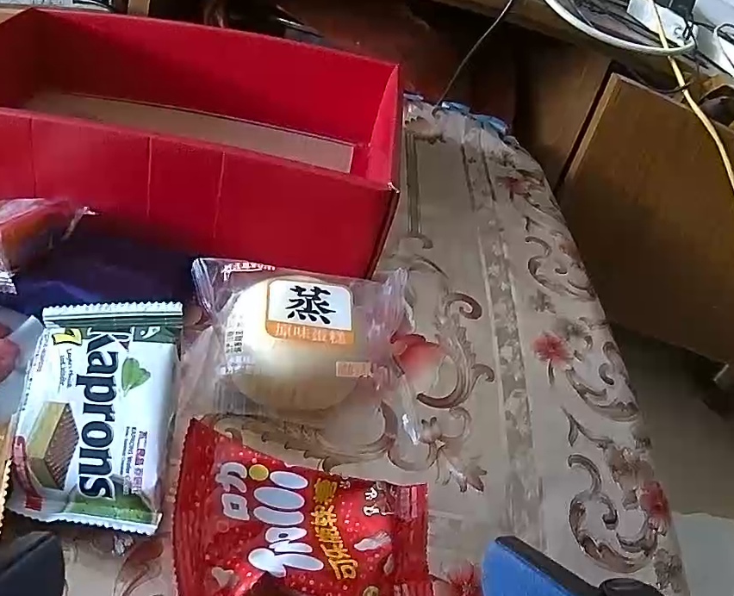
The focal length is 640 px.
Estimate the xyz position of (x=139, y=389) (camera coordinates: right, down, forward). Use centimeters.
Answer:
(-8.1, 3.2, 21.6)

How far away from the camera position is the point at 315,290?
0.876ft

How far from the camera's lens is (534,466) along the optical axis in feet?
0.934

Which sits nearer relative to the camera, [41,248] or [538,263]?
[41,248]

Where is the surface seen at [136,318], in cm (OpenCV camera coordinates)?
(-8.8, 0.7, 23.5)

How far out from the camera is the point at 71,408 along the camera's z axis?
0.687 feet

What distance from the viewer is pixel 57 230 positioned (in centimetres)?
27.7

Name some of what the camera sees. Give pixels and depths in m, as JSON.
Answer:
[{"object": "floral tablecloth", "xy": [516, 344], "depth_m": 0.343}, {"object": "empty red box", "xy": [139, 160], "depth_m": 0.288}]

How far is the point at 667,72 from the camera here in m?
0.524

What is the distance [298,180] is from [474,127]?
0.273 metres

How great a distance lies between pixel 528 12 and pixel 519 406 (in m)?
0.358

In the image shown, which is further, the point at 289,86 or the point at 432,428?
the point at 289,86

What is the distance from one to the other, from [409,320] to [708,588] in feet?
1.667

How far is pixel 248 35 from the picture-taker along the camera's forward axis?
424 millimetres

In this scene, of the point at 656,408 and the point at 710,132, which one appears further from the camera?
the point at 656,408

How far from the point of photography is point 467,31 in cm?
66.8

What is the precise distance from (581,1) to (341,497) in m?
0.542

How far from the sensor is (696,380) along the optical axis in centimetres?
83.0
